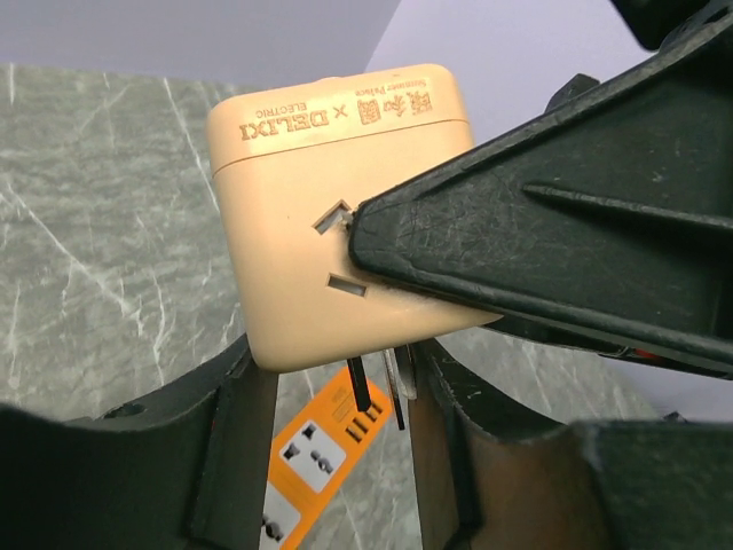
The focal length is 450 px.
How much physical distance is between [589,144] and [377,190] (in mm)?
41

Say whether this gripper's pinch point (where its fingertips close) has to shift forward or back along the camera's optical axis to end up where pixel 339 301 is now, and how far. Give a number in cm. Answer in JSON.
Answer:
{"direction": "back", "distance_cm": 6.4}

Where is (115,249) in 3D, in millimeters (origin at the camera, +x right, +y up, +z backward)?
(-190, 22, -338)

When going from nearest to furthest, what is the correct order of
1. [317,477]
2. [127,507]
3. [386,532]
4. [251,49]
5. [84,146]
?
[127,507], [317,477], [386,532], [84,146], [251,49]

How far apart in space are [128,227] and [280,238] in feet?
1.065

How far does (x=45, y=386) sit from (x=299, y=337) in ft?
0.806

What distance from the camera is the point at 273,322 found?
0.086m

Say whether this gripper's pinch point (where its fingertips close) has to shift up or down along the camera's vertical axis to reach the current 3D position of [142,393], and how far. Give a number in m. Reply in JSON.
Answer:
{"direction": "down", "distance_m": 0.055}

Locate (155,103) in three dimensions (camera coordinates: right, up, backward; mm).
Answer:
(-229, 190, -486)

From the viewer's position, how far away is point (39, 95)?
40.6 cm

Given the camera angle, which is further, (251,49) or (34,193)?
(251,49)

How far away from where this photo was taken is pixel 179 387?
3.49 inches

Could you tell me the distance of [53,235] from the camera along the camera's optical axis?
0.320 meters

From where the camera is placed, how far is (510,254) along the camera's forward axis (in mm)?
81

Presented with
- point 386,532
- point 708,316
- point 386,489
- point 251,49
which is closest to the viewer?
point 708,316

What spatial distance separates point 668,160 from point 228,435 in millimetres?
98

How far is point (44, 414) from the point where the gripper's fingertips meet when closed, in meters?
0.204

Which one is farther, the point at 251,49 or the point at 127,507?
the point at 251,49

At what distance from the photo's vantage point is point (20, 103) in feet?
1.271

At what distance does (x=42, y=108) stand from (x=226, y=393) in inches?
17.45

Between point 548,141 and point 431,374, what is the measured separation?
5.3 centimetres

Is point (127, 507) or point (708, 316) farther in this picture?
point (708, 316)

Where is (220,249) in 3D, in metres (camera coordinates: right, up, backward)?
(-0.127, 0.025, -0.393)

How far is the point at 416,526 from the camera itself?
0.311 m

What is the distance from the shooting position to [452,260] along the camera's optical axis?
80mm

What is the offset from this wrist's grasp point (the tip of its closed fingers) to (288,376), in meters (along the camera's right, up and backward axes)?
(-0.052, -0.057, -0.191)

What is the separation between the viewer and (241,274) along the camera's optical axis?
89mm
